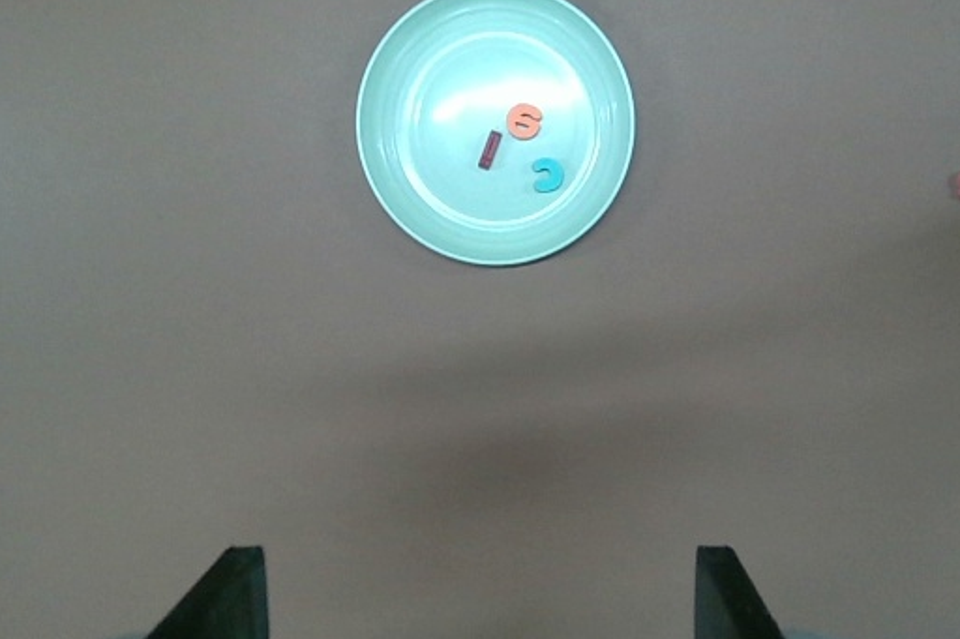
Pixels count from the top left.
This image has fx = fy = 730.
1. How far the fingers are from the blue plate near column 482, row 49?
16.9 in
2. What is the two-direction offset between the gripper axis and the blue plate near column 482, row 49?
left: 0.9 in / up: 7.9 in
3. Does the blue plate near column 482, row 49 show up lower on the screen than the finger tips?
no
